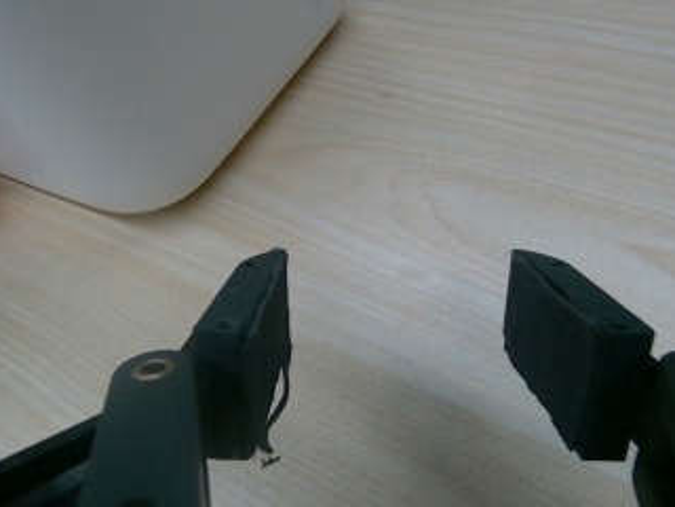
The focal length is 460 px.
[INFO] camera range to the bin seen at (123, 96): 13.6 cm
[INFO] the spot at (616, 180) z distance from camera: 15.7 cm
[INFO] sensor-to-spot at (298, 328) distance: 14.6 cm
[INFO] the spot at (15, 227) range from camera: 19.2 cm
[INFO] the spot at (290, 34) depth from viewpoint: 18.2 cm
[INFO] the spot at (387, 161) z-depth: 17.8 cm
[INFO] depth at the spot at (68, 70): 12.4 cm
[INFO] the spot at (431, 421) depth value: 12.4 cm
